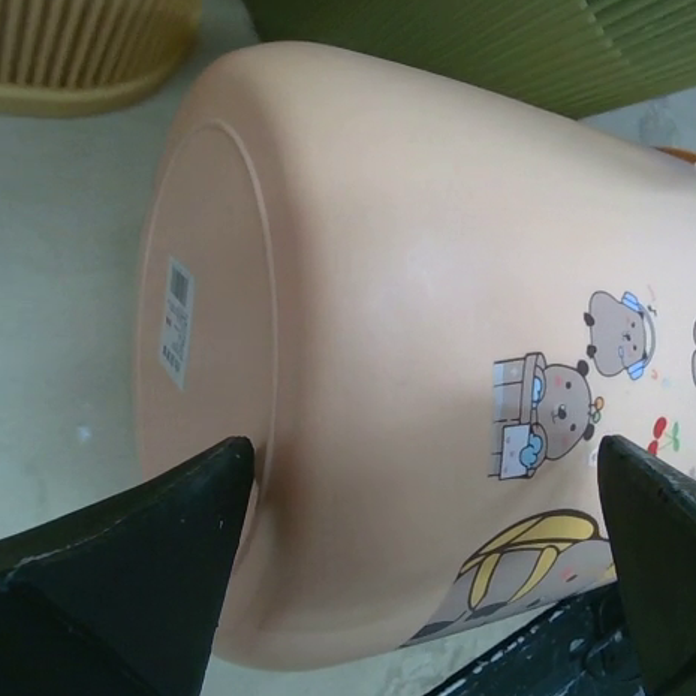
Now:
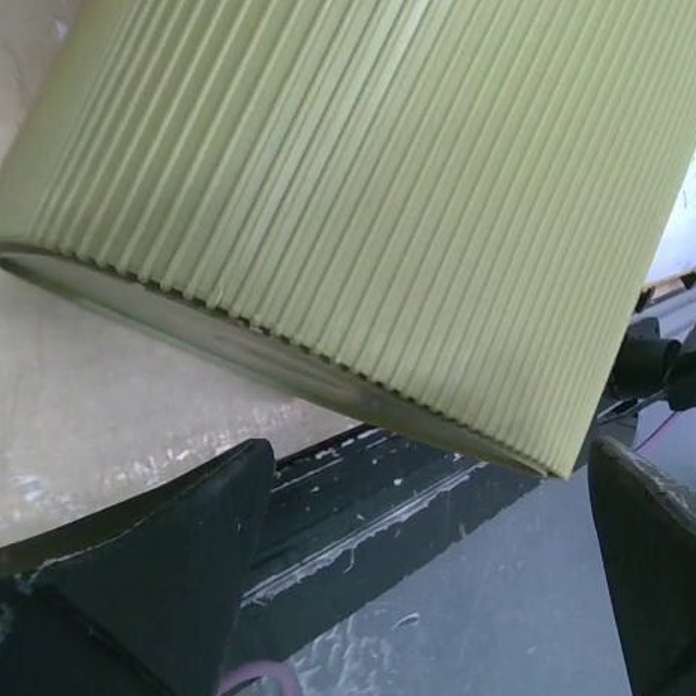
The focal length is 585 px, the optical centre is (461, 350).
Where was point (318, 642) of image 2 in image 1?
out of view
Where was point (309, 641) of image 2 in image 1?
out of view
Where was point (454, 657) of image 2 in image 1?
out of view
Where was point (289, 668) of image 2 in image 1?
out of view
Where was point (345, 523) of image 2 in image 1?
out of view
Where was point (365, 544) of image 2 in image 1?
out of view
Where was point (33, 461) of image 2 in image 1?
out of view
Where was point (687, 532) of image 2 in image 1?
on the gripper
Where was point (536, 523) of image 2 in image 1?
out of view
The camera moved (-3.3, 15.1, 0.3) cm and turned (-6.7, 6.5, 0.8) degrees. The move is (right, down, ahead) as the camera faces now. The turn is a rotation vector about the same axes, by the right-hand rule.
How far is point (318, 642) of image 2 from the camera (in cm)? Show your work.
Match in image 1: out of view, so can't triangulate
Depth ≈ 35.3 cm
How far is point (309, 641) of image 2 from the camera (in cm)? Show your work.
Match in image 1: out of view, so can't triangulate
Depth ≈ 34.8 cm
